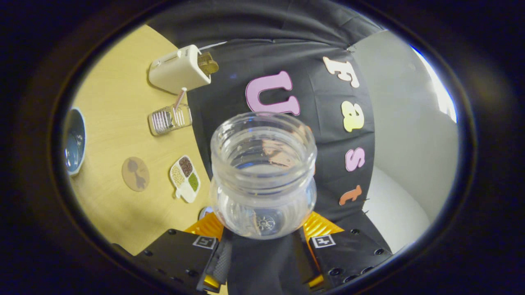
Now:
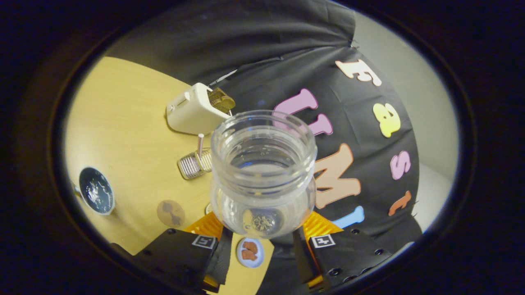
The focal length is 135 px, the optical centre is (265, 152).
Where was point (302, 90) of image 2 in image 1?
[282, 72]
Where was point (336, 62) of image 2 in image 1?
[324, 57]
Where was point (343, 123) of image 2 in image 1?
[311, 109]
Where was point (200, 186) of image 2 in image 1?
[167, 143]
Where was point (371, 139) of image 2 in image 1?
[332, 129]
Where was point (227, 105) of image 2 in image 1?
[210, 69]
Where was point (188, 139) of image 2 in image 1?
[164, 95]
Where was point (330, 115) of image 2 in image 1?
[301, 99]
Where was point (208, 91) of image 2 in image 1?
[198, 53]
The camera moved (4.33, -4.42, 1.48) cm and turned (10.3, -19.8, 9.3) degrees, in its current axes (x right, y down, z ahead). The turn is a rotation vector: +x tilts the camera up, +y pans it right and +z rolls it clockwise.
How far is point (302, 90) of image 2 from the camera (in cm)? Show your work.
In image 1: (282, 72)
Lens distortion: too large to triangulate
Estimated depth ≈ 73.8 cm
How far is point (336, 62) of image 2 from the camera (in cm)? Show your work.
In image 1: (324, 57)
Lens distortion: too large to triangulate
Estimated depth ≈ 69.0 cm
